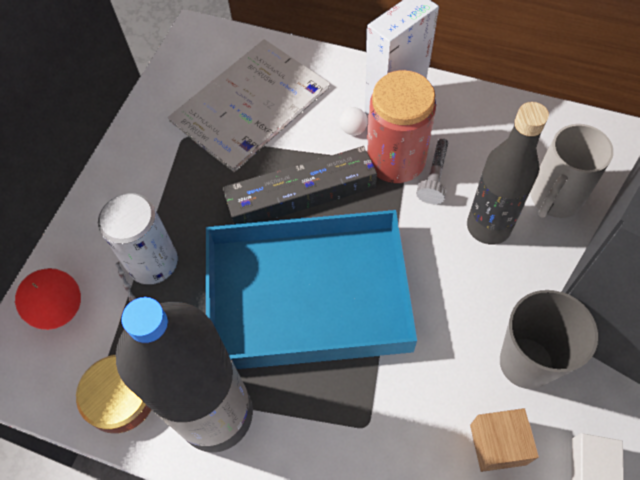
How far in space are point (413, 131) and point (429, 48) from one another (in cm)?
14.1

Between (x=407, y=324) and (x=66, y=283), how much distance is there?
0.413m

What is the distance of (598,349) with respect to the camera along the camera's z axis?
759mm

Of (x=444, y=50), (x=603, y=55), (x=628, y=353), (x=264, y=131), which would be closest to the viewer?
(x=628, y=353)

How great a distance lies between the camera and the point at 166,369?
0.518 m

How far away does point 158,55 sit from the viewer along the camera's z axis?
102.9cm

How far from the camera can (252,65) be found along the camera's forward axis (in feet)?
3.270

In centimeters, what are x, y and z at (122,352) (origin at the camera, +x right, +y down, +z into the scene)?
(-16.1, 9.1, 53.4)

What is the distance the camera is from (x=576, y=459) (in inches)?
27.94

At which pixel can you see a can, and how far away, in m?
[108,399], 0.739 m

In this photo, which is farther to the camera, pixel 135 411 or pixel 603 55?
pixel 603 55

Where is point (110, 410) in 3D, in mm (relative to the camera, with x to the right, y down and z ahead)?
(-234, 191, 734)

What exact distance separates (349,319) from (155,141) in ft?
1.286

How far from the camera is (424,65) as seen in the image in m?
0.887

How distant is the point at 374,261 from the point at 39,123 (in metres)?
0.598

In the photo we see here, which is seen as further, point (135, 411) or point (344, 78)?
point (344, 78)

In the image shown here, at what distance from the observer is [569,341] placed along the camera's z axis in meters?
0.730

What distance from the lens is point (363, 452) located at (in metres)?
0.738
